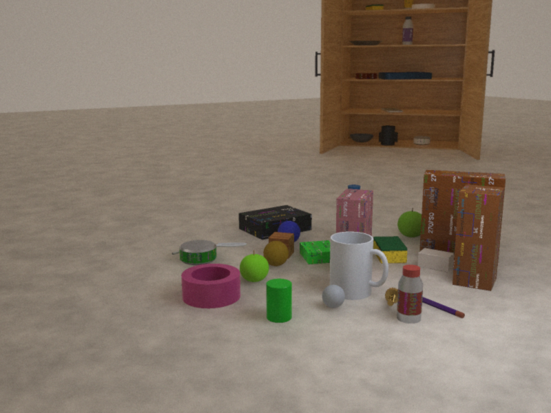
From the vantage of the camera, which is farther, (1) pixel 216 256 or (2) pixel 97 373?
(1) pixel 216 256

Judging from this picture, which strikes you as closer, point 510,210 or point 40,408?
point 40,408

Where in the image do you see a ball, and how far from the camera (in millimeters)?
(275, 253), 1284 millimeters

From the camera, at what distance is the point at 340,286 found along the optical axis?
1.132 metres

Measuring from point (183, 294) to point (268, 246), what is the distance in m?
0.249

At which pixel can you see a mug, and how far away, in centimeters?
(355, 264), 111.3 centimeters

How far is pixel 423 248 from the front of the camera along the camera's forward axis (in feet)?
4.334

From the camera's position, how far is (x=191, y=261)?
132.2cm

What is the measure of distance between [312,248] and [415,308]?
0.373 metres

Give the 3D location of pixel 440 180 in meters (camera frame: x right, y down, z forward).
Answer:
(0.364, -0.057, 1.300)

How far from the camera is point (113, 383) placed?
0.850 metres

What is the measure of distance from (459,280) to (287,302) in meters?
0.386

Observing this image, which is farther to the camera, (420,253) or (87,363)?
(420,253)

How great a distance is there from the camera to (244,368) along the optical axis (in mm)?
886

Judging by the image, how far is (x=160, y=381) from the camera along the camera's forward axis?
33.56 inches

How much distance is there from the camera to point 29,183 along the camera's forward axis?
2.203 m

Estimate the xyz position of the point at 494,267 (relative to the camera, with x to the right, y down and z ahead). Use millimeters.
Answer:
(439, 122, 1178)

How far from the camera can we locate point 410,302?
102.0cm

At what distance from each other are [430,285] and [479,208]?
0.184 m

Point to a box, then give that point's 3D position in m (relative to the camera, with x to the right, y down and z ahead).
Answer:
[273,220], at (-0.006, 0.036, 1.512)
